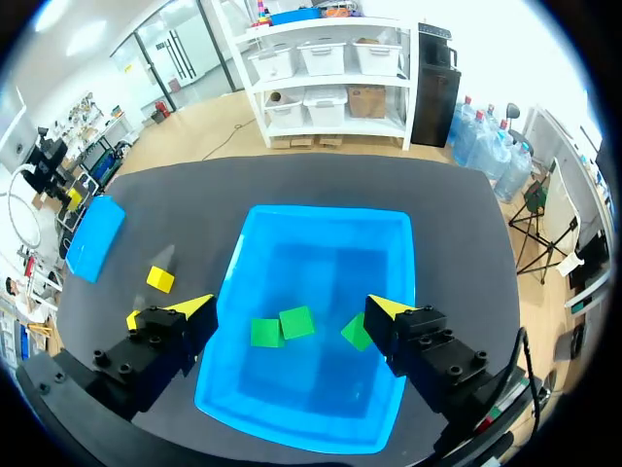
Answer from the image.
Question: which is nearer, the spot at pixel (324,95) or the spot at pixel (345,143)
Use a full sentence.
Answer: Between the spot at pixel (324,95) and the spot at pixel (345,143), the one more in the foreground is the spot at pixel (324,95).

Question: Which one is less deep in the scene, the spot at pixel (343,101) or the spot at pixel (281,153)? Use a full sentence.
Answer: Of the spot at pixel (281,153) and the spot at pixel (343,101), the one nearer the lens is the spot at pixel (343,101).

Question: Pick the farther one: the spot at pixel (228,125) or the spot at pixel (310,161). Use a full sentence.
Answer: Out of the spot at pixel (228,125) and the spot at pixel (310,161), the one further from the camera is the spot at pixel (228,125).

